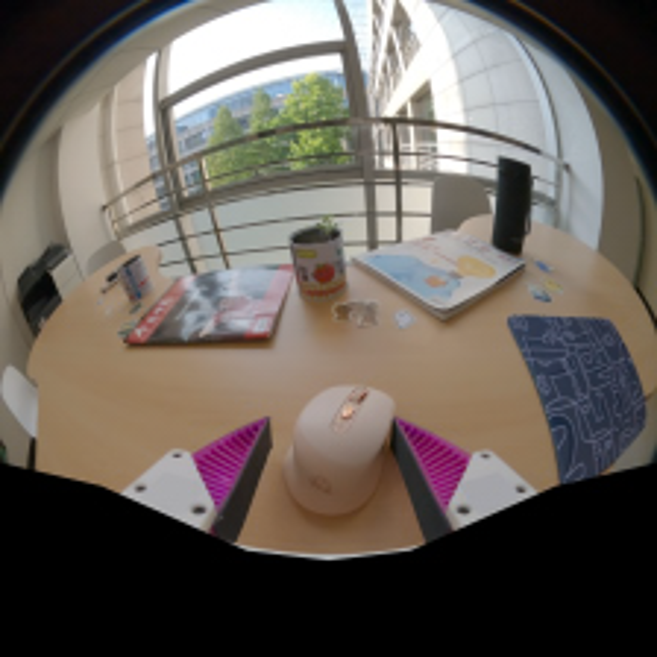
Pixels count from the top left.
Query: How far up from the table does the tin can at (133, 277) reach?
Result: about 0.083 m
